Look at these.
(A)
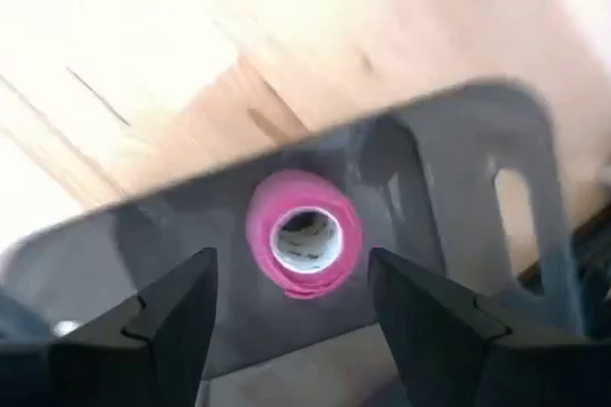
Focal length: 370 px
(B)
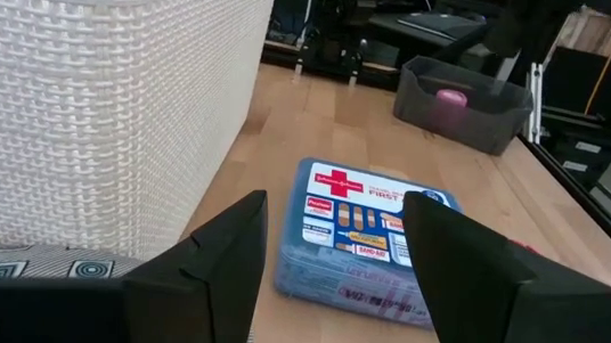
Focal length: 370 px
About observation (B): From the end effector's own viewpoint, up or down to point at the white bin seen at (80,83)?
up
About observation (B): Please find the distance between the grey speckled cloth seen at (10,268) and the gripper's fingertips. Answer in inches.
5.4
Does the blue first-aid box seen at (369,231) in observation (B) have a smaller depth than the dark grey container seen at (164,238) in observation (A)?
no
